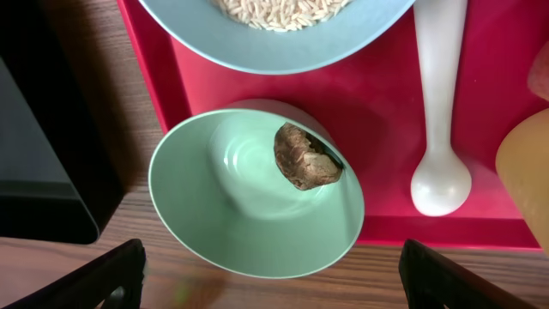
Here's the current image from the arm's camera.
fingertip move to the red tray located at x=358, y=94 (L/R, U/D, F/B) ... right: 0.048 m; up: 0.034 m; forward: 0.085 m
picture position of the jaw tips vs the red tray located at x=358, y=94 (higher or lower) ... lower
